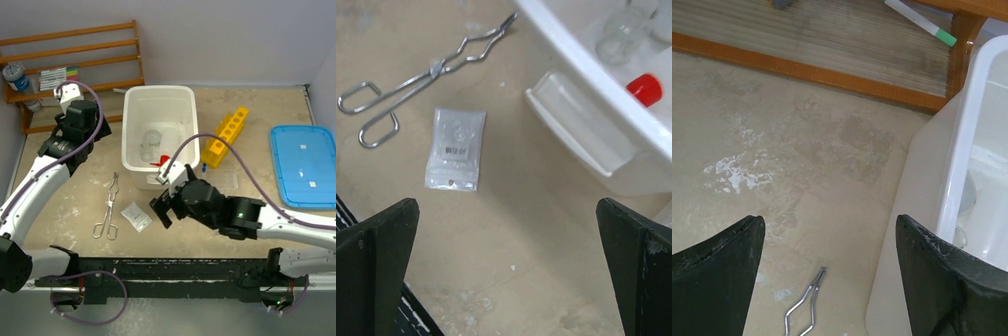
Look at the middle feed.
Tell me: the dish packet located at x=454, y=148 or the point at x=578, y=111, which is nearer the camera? The point at x=578, y=111.
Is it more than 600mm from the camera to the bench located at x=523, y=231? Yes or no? No.
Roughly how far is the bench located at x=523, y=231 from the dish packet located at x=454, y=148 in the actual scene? Around 120mm.
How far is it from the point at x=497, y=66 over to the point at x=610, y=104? Around 226mm.
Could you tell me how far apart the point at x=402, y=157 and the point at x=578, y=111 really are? Around 218mm.
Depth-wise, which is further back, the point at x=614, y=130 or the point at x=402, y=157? The point at x=402, y=157.
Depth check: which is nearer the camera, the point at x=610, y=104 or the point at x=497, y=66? The point at x=610, y=104.
